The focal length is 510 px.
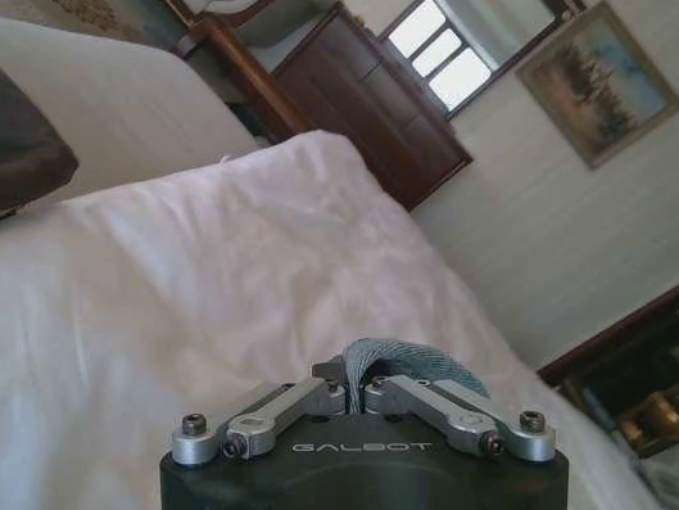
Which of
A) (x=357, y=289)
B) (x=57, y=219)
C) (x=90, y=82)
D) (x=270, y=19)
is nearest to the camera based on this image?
(x=57, y=219)

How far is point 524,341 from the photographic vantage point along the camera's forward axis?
3696 millimetres

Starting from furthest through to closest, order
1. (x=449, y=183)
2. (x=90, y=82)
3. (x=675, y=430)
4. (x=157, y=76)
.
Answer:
(x=449, y=183) > (x=675, y=430) > (x=157, y=76) > (x=90, y=82)

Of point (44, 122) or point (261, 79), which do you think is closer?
point (44, 122)

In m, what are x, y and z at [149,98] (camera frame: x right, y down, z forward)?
(-0.424, -0.349, 1.106)

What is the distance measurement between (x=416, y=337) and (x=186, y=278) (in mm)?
484

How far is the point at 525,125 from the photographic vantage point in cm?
327.3

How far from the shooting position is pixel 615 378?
3.48m

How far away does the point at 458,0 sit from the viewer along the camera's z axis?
308.9cm

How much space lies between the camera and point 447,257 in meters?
3.60

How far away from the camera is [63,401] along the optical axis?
0.28m

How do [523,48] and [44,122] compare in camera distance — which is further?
[523,48]

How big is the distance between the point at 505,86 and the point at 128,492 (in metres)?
3.38

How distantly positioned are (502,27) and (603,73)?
67.5cm

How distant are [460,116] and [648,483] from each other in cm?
225.8

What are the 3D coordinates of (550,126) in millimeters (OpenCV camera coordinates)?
(1333, -816, 3254)

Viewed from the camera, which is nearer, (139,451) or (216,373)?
(139,451)

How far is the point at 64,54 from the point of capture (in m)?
0.95

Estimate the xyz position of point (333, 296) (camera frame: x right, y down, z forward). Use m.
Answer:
(-0.010, 0.058, 0.713)

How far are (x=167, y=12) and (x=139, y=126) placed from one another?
2666 mm

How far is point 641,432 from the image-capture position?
2.35m

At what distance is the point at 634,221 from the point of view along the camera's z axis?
3.35 m

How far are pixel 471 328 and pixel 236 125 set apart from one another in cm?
86.1
